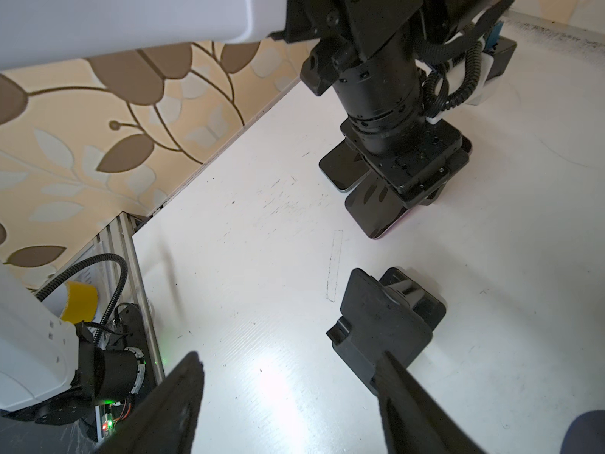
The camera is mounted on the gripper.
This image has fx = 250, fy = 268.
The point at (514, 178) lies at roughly 30.4 centimetres from the camera.
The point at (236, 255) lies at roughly 39.5 centimetres from the camera.
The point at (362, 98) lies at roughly 18.7 centimetres from the camera.
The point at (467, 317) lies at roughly 27.2 centimetres from the camera.
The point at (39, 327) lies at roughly 22.9 centimetres from the camera.
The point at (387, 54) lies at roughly 16.5 centimetres from the camera.
